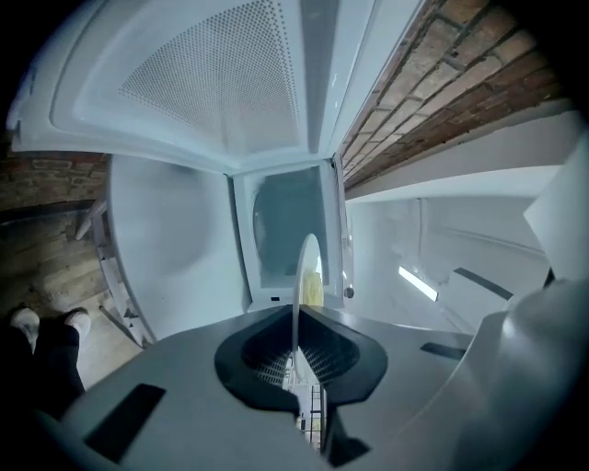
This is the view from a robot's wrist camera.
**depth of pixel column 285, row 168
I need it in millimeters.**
301 mm

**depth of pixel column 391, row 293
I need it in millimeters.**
3025 mm

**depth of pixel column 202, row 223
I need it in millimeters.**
234 mm

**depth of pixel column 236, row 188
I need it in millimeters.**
312 mm

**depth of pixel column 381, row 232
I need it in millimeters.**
3154 mm

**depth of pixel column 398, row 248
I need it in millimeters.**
2693 mm

